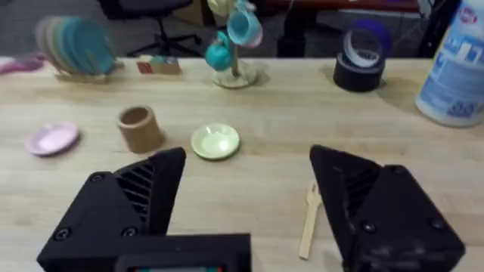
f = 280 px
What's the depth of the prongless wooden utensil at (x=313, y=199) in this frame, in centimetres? 38.3 centimetres
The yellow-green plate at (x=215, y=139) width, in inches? 3.2 inches
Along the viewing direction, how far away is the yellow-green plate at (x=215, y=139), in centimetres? 47.2 centimetres
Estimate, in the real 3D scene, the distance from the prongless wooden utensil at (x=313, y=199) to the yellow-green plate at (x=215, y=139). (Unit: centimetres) 18.8 centimetres
